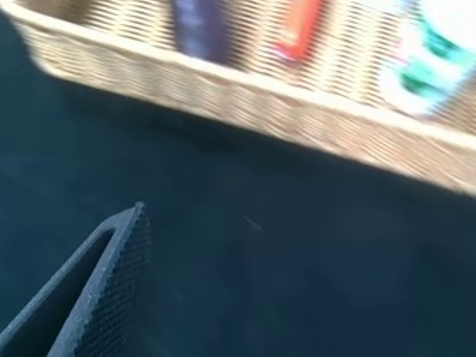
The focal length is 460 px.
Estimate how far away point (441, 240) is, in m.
0.35
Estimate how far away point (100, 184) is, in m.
0.35
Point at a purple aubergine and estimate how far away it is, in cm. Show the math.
Pixel: (201, 28)
Edge pixels: (175, 28), (224, 23)
Apparent span = √((224 − 175)² + (28 − 23)²) = 49 px
Physical span ≈ 3.7 cm
Depth = focal length × physical span ÷ apparent span = 460 × 3.7 ÷ 49 = 34.7 cm
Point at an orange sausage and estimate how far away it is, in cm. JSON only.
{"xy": [304, 23], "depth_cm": 36.3}
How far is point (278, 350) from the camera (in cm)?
32.5
